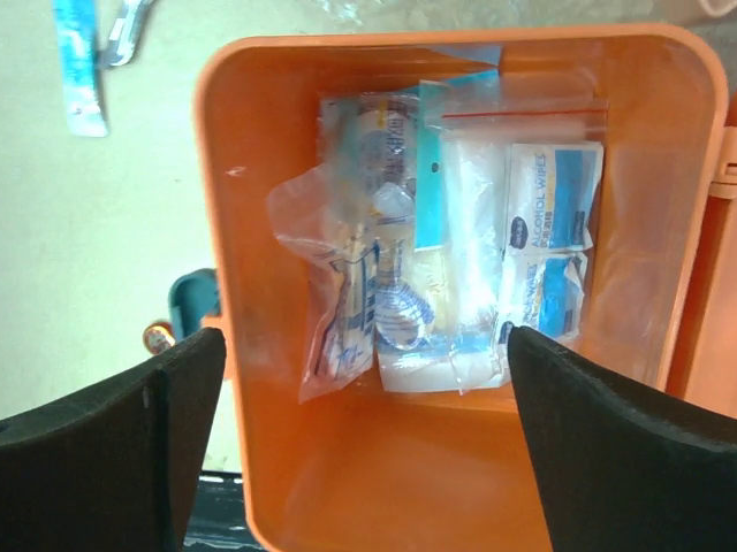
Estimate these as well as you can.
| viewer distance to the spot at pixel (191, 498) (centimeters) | 12.4 |
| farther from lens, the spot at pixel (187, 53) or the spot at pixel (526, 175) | spot at pixel (187, 53) |
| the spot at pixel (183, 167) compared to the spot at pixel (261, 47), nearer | spot at pixel (261, 47) |
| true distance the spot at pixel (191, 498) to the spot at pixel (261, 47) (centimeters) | 12.9 |
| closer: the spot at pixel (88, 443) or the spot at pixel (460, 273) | spot at pixel (88, 443) |
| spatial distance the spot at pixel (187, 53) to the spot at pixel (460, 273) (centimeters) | 19.5 |
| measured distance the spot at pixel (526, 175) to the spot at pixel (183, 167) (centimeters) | 20.1 |
